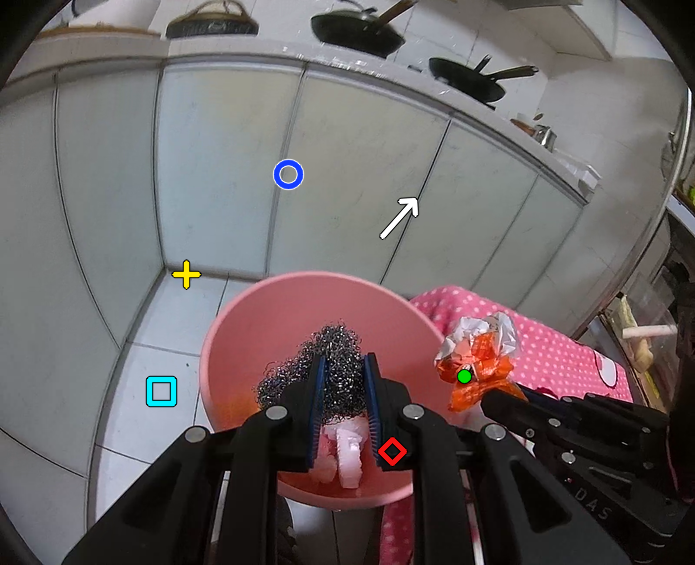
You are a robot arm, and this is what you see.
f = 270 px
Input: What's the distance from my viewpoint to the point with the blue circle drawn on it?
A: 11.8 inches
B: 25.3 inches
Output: B
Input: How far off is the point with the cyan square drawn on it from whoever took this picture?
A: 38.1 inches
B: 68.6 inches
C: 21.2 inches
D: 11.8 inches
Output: C
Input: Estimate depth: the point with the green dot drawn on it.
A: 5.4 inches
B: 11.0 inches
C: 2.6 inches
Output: A
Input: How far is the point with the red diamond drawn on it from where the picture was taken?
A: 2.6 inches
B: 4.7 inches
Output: A
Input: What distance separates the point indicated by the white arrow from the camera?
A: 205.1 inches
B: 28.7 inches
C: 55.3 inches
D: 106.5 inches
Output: B
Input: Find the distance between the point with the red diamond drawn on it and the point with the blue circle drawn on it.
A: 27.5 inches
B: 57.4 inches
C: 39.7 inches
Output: A
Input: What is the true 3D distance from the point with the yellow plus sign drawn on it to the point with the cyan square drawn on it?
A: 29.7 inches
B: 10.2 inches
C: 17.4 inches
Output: C
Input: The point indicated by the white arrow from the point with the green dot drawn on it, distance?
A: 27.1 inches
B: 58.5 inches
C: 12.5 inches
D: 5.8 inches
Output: A
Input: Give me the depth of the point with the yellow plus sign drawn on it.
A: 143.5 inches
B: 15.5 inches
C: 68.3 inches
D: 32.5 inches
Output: D
